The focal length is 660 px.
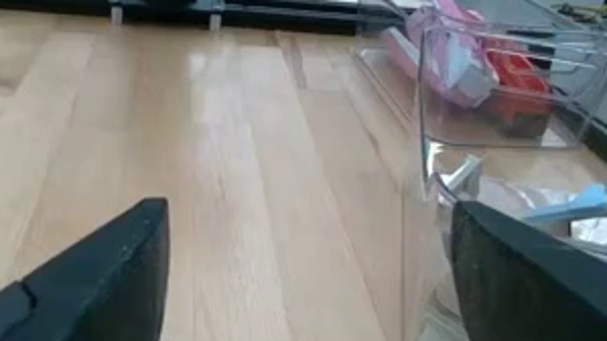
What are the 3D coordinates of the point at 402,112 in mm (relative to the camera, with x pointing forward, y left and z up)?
(578, -85, 51)

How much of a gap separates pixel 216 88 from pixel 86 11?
222 millimetres

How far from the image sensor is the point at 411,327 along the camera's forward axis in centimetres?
34.3

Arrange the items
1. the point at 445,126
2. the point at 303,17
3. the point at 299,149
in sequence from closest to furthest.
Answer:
the point at 299,149
the point at 445,126
the point at 303,17

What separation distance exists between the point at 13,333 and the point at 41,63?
1.810 feet

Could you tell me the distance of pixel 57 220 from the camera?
0.373 m

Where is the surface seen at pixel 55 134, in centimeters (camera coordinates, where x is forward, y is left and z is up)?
(45.9, 17.8, 2.6)

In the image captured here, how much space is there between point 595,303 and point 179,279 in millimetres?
293

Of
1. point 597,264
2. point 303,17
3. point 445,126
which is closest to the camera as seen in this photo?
point 597,264

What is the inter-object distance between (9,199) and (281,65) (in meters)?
0.322

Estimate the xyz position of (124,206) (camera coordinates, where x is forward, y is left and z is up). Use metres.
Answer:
(0.398, 0.110, -0.021)

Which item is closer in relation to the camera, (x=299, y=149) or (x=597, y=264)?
(x=597, y=264)

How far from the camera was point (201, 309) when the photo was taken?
0.330 meters

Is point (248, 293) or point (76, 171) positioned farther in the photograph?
point (76, 171)

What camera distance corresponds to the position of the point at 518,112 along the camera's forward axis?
0.542 metres

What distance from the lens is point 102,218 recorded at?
38.2cm

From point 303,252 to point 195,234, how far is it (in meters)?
0.063

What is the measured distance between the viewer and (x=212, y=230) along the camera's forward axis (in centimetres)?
38.9

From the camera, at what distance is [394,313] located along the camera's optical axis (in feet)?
1.157

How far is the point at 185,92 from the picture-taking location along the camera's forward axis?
0.554 metres

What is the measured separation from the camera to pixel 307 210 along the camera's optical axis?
0.425 m
